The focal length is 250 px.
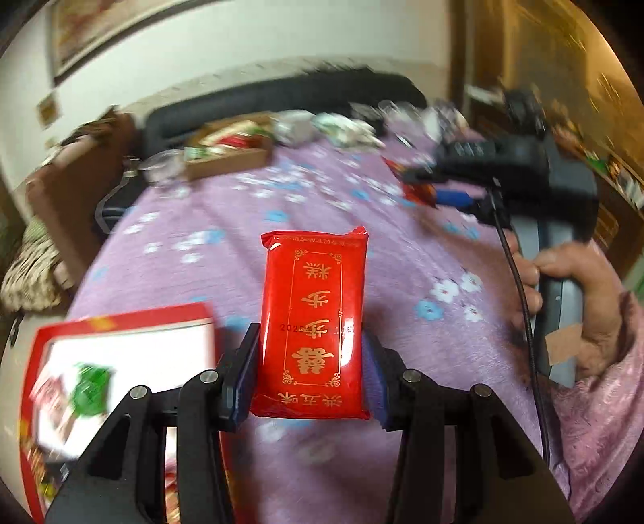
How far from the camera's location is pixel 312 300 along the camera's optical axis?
0.371ft

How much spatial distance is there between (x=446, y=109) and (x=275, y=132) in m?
0.39

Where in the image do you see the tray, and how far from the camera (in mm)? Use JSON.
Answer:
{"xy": [121, 319], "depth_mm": 175}

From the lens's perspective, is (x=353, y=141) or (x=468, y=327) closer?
(x=468, y=327)

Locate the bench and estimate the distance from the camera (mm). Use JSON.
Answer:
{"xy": [403, 258], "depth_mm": 262}

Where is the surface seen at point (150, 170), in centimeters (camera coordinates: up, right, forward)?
(16.9, -29.0, 32.4)

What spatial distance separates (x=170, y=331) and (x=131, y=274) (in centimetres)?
13.1

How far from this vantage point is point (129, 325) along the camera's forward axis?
18.0 cm

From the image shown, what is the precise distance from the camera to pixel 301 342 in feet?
0.35

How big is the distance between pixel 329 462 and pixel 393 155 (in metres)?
0.52

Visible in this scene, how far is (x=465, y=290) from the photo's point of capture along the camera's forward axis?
0.726 ft

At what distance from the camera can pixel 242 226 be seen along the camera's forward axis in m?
0.31

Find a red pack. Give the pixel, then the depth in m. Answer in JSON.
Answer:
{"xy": [314, 323], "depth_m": 0.109}

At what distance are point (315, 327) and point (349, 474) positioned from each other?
114 millimetres

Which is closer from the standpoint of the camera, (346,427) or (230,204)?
(346,427)

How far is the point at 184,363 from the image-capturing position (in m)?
0.17

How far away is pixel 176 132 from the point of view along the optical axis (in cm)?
108.7

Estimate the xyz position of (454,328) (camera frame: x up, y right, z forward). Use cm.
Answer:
(-5.3, 12.0, 19.5)

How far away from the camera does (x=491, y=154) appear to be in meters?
0.12
